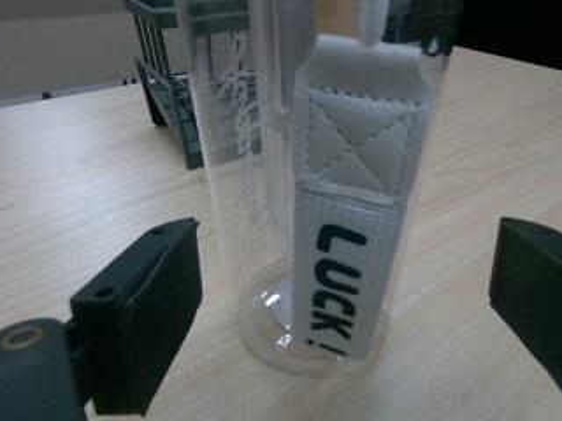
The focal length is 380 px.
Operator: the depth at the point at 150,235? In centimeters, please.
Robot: About 9.0 centimeters from the camera.
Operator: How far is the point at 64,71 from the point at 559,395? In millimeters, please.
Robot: Around 1685 millimeters, point to point.
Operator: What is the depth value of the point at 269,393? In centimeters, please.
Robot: Maybe 14.7 centimeters.
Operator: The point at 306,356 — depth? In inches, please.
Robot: 5.9 inches, roughly.
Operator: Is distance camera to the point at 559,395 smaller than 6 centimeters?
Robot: No
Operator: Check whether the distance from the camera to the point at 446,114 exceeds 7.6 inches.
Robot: Yes
